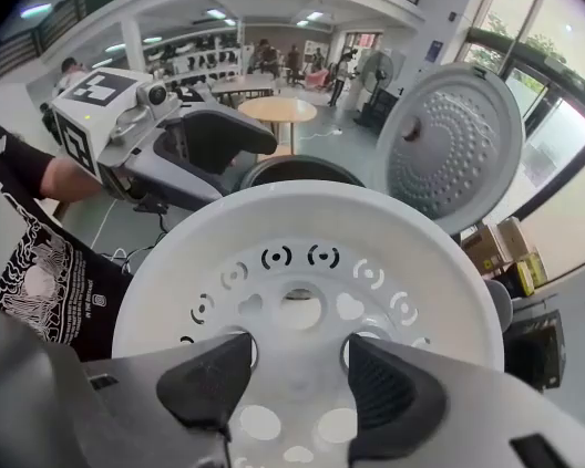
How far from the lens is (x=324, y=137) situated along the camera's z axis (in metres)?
2.809

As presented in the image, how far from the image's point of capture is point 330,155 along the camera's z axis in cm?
247.1

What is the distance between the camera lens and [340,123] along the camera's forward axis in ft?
11.129

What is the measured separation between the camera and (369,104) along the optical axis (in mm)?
3662

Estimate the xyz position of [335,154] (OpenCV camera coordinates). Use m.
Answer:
(0.651, -1.255, 2.503)

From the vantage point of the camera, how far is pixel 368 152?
270.0cm

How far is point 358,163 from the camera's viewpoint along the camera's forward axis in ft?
7.965

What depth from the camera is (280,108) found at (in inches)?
49.59

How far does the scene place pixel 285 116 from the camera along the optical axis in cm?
117.8

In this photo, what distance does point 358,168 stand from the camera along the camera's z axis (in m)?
2.337
